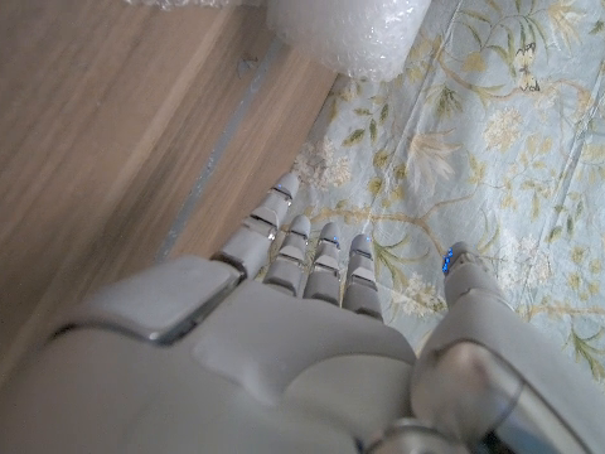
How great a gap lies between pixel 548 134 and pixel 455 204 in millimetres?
243

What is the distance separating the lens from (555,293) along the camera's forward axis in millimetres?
478

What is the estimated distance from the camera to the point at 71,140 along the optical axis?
0.495 feet

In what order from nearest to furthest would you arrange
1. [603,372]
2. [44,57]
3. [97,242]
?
[44,57] → [97,242] → [603,372]

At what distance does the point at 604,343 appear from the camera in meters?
0.47

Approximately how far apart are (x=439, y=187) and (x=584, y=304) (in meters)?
0.37

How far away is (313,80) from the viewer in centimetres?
43.8

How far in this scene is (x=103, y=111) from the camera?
0.520 ft

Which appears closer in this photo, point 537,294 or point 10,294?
point 10,294

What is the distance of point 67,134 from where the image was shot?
0.15 meters

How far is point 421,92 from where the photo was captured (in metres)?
0.52

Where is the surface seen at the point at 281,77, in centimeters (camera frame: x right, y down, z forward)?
(-2.0, -15.5, 32.9)

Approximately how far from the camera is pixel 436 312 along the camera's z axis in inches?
19.56

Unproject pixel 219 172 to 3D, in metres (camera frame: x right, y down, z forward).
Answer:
(-0.079, -0.050, 0.295)

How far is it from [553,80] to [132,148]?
27.88 inches

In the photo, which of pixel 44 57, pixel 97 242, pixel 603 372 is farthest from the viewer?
pixel 603 372

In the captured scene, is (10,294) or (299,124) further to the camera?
(299,124)

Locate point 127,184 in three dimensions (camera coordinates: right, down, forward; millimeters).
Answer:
(-106, -24, 193)

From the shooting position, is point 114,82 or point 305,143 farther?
point 305,143

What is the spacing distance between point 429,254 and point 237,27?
1.444 feet

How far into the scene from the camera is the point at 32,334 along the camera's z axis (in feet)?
0.58

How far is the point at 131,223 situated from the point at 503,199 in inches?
22.47

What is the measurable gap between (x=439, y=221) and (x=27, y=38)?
20.46 inches
